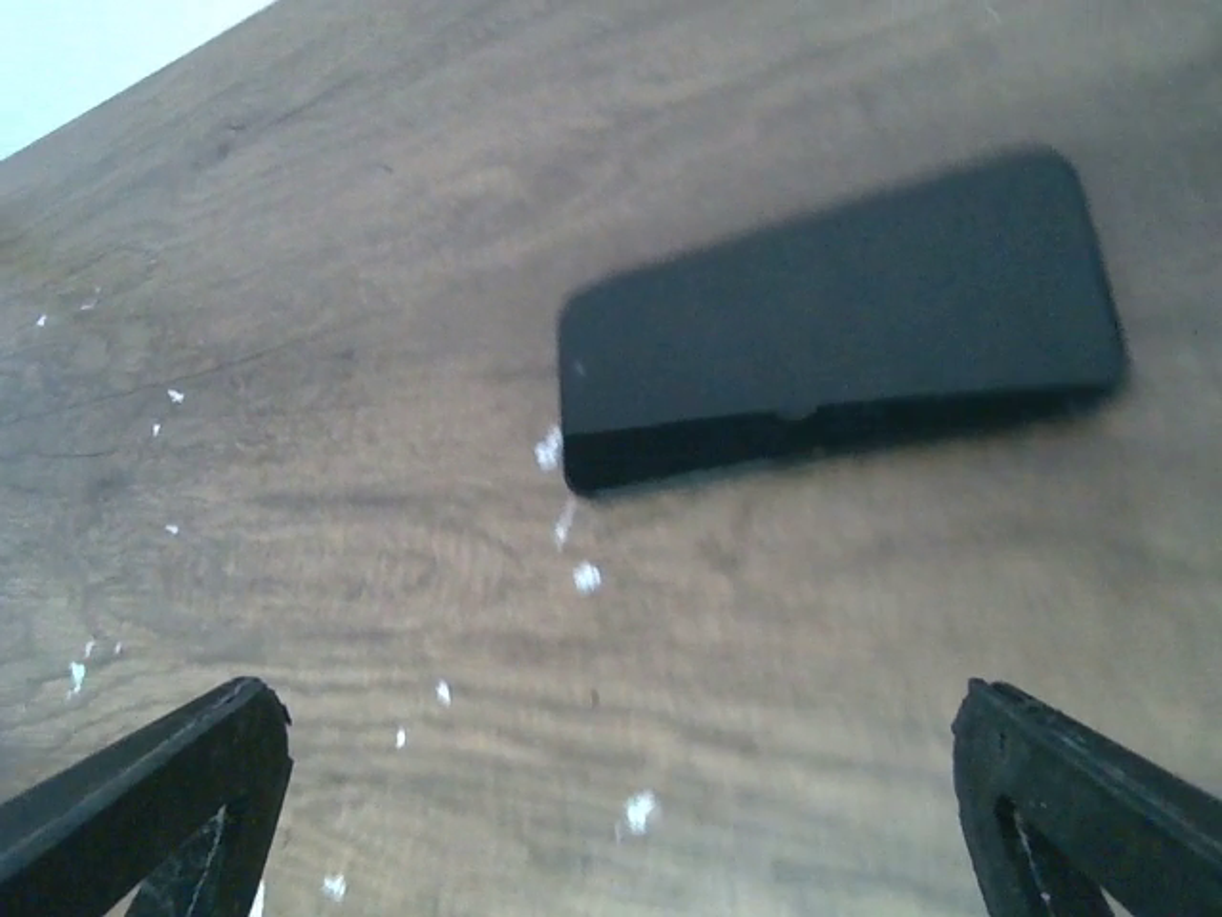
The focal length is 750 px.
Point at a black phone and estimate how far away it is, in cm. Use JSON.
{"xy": [936, 306], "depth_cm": 18.6}
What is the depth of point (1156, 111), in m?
0.179
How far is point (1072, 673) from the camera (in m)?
0.160
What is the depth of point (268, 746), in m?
0.090
